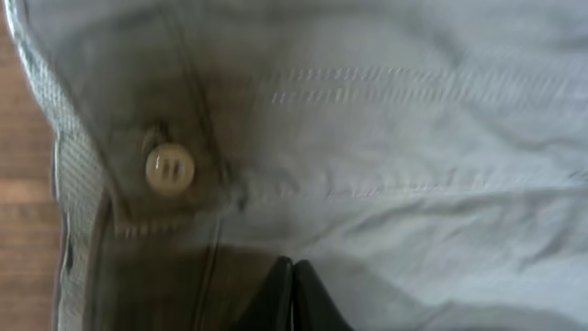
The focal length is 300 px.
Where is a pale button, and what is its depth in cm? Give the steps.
Location: (170, 170)
Edge pixels: (170, 142), (170, 197)
Apparent size = 197 - 142 = 55 px
Physical size ≈ 2.0 cm
Distance from the camera = focal length * physical size / apparent size = 300 * 2.0 / 55 = 10.9 cm
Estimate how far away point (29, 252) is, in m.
0.108
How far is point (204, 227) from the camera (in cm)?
11.4
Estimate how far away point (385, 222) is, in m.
0.123
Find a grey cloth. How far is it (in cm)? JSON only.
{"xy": [386, 138], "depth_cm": 11.6}
